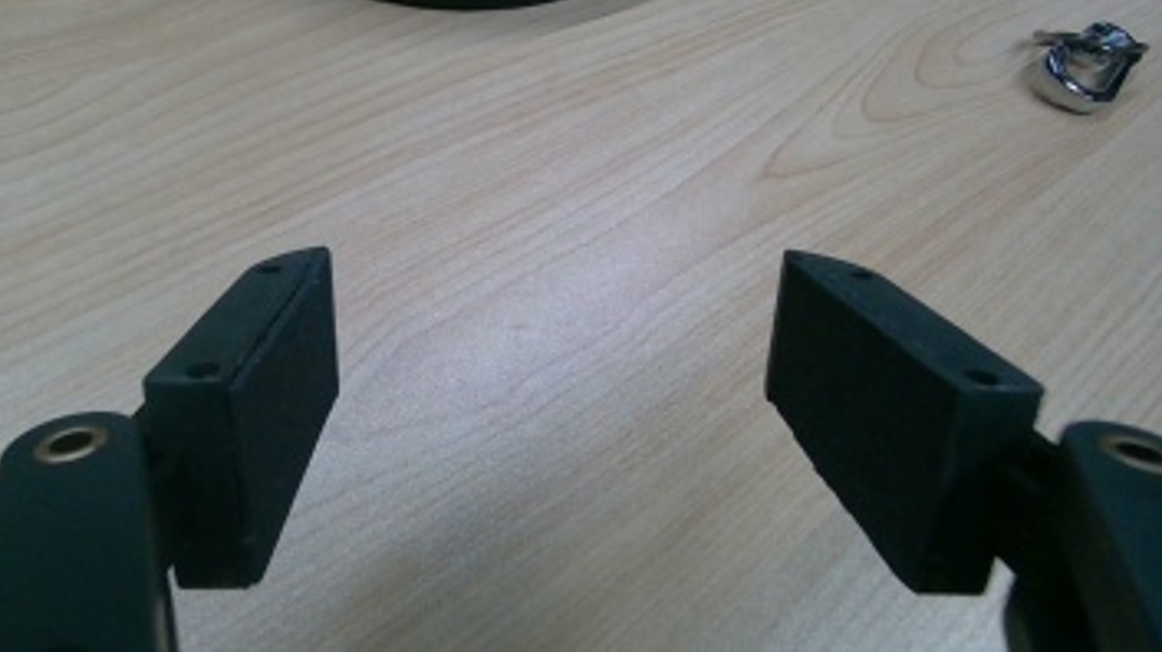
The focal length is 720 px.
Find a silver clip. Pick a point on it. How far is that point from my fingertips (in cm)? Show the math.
Where the fingertips would meet: at (548, 304), depth ~ 11.4 cm
Silver clip: at (1091, 57), depth ~ 22.4 cm
Ahead = object depth - fingertip depth = 22.4 - 11.4 = 11.0 cm
Right of the fingertips ~ 18.1 cm
Down from the fingertips ~ -7.1 cm
Total distance = sqrt(ahead**2 + right**2 + down**2) = sqrt(11.0**2 + 18.1**2 + (-7.1)**2) = 22.3 cm
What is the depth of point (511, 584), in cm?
12.2
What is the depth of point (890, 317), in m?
0.08
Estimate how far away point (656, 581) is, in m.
0.12
